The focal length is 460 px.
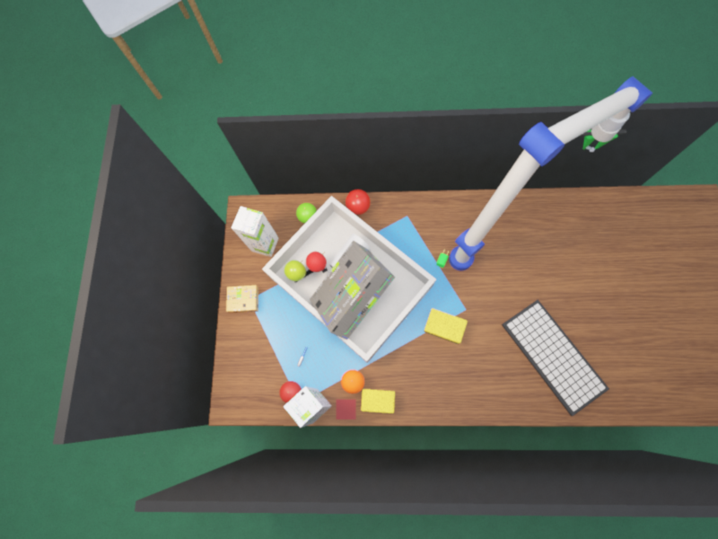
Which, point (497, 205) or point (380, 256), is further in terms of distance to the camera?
point (380, 256)

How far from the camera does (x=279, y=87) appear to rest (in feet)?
7.958

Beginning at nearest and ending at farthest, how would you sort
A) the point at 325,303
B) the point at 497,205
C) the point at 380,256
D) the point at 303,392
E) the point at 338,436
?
the point at 497,205 < the point at 303,392 < the point at 325,303 < the point at 380,256 < the point at 338,436

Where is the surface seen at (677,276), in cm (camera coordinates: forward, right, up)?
(133.0, 92.8, -2.0)

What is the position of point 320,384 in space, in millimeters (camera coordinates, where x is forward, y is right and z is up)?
(1293, -108, -327)

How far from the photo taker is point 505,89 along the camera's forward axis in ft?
7.720

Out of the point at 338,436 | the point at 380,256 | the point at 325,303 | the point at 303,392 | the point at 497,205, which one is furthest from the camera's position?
the point at 338,436

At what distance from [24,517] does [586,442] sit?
92.37 inches

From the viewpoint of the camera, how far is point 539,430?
189.0 cm

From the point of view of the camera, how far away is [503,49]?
2.421m

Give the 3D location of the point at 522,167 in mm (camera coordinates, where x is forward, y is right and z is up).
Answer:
(888, 319, 199)

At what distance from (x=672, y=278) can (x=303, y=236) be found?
3.571ft

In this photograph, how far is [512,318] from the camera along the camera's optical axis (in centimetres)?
130.5

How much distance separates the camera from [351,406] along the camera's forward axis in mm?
1267

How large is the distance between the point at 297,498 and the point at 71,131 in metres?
2.360

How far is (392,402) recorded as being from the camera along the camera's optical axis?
4.059 feet

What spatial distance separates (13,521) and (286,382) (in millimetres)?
1573

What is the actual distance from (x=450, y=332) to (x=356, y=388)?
0.307 m

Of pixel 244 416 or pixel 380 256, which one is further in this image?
pixel 380 256

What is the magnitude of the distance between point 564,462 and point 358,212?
3.457 ft

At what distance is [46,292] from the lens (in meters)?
2.169

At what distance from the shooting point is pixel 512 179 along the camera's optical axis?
36.57 inches
